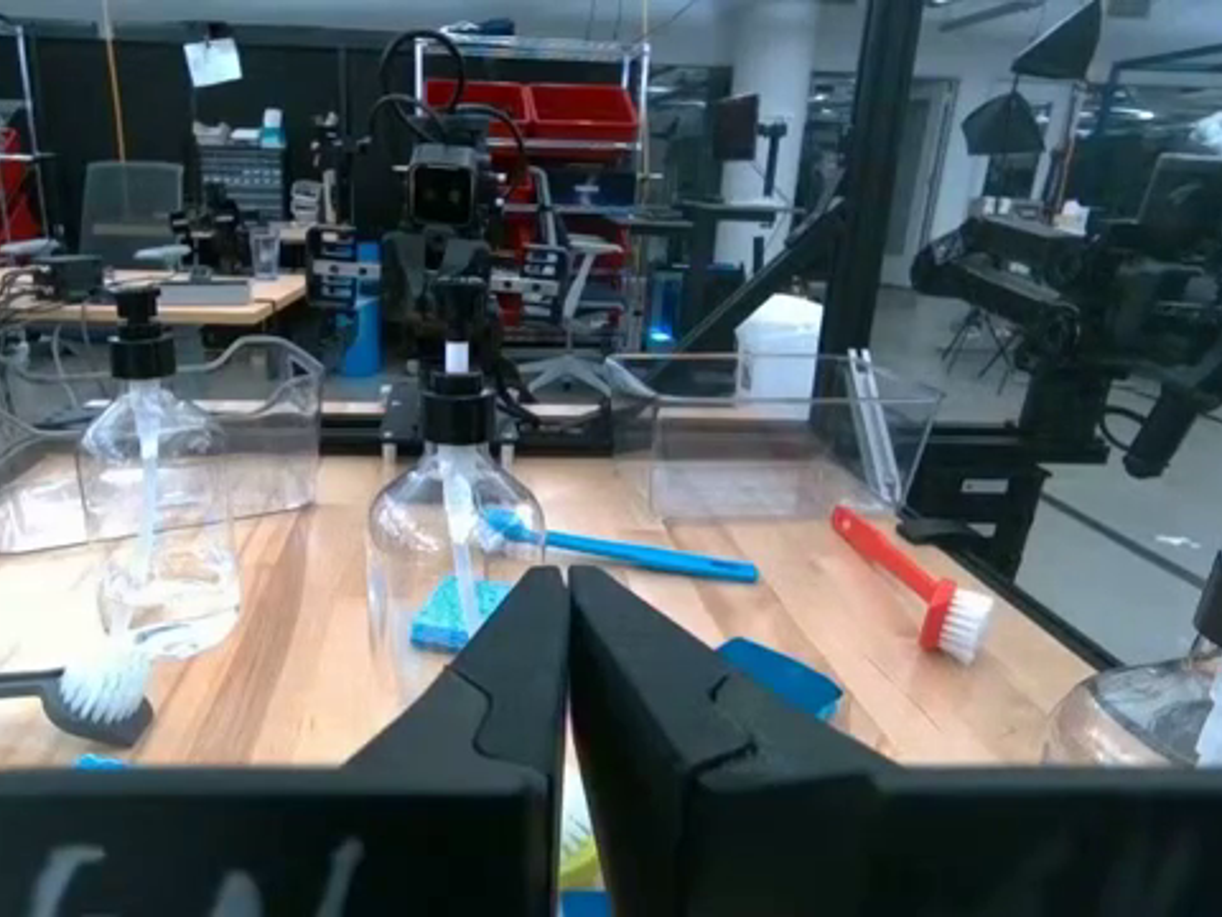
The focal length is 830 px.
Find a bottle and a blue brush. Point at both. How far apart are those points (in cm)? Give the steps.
Bottle: at (151, 444), depth ≈ 40.8 cm
Blue brush: at (655, 559), depth ≈ 55.5 cm
Difference in the image plane ≈ 28.8 cm
Depth difference = 55.5 - 40.8 = 14.7 cm
Distance = sqrt(difference in the image plane^2 + depth difference^2) = sqrt(28.8^2 + 14.7^2) = 32.3 cm
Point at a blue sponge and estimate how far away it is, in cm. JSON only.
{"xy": [441, 625], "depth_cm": 31.4}
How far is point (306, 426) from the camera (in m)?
0.627
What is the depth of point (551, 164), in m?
4.271
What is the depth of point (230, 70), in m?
4.409
